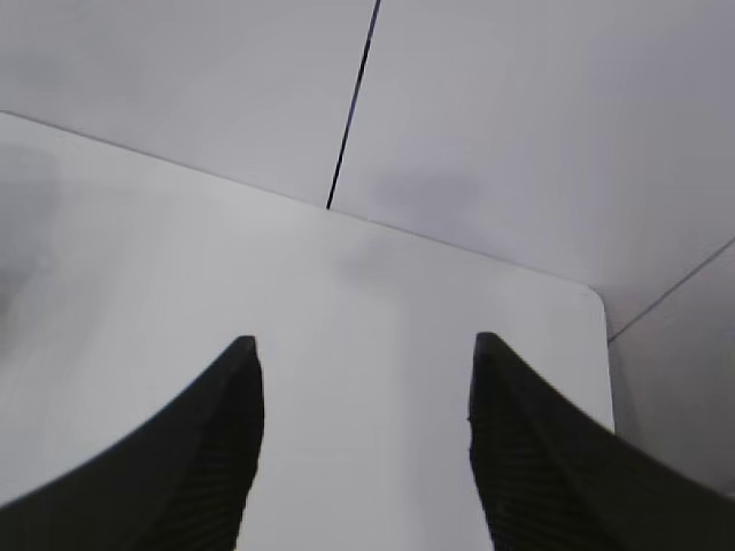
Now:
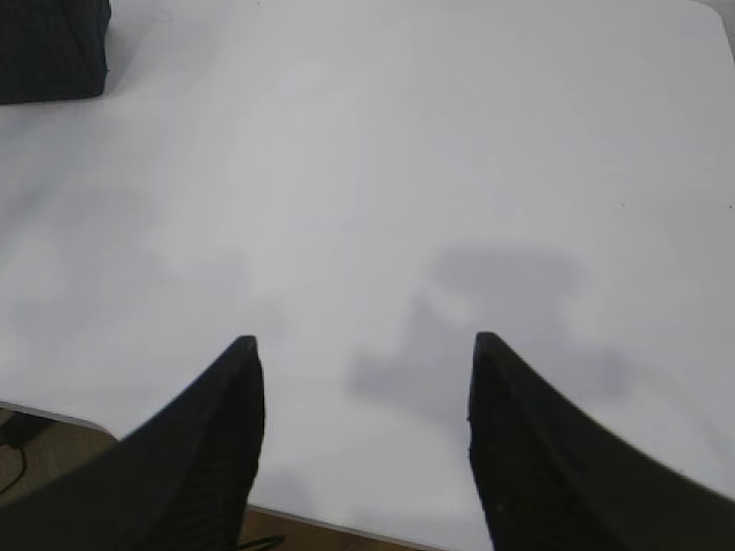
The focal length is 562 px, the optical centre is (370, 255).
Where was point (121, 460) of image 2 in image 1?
on the gripper
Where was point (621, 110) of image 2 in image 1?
hidden
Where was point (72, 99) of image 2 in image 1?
out of view
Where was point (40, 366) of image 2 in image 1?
out of view
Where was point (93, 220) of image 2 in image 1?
out of view
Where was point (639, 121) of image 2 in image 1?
hidden
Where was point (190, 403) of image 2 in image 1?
on the gripper
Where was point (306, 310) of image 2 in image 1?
out of view
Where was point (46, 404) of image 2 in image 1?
out of view
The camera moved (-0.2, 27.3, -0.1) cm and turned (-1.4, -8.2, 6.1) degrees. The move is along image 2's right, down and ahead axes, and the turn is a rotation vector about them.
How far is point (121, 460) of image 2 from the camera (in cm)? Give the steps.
Same point in image 1: it moves with the camera, so can't triangulate
Depth by eye ≈ 7.4 cm
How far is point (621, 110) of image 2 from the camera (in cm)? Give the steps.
Same point in image 1: hidden, so can't triangulate
Depth by eye ≈ 49.7 cm
